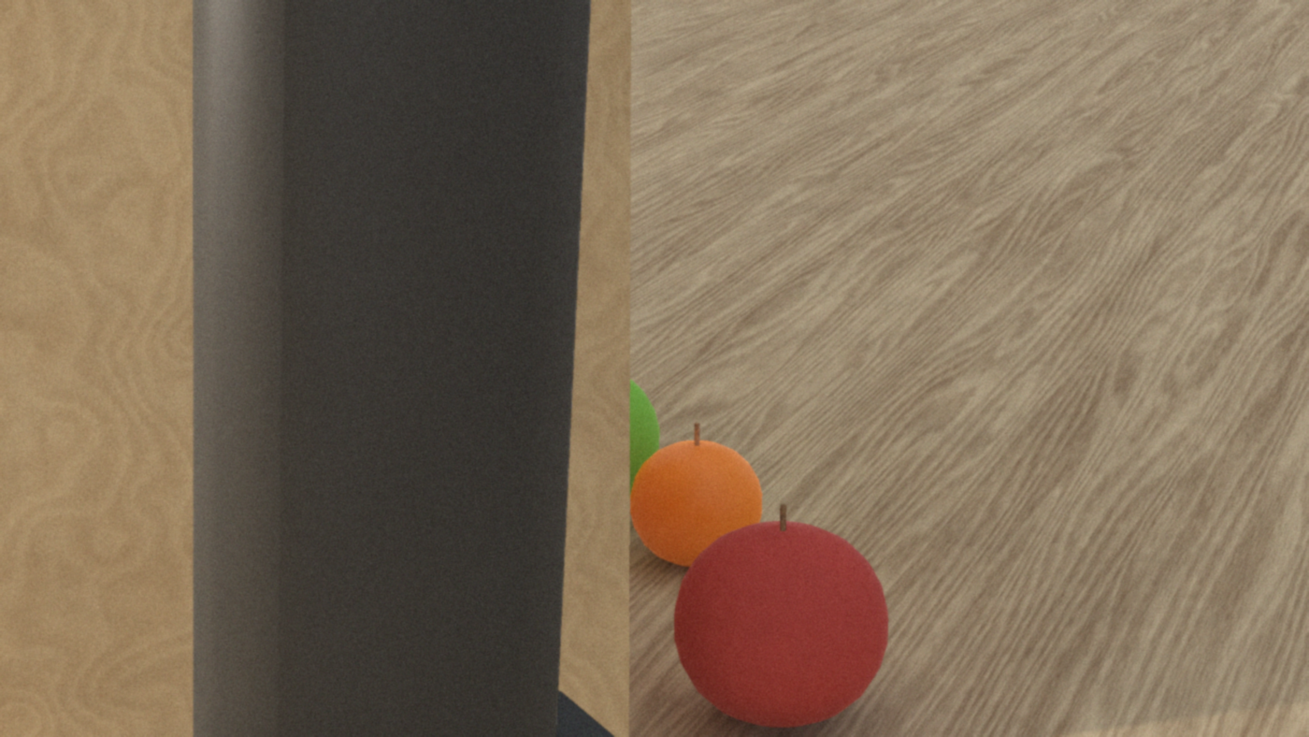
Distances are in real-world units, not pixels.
Calculate the distance from the point at (680, 493) to the point at (1086, 601).
=> 183 millimetres
between the point at (1086, 601) and the point at (184, 187) which is further from camera
=> The point at (1086, 601)
Based on this photo, what's the distance between the point at (184, 187) and the point at (994, 145)?
=> 1392 millimetres
Is the camera closer to the point at (23, 27) than to the point at (994, 145)? True or false?
=> True
what is distance of the point at (680, 493) to the camera
=> 1116 millimetres
Which one is farther, camera-wise: the point at (544, 645) or the point at (141, 274)?
=> The point at (141, 274)
The point at (544, 645) from the point at (23, 27), distance?
=> 356 millimetres
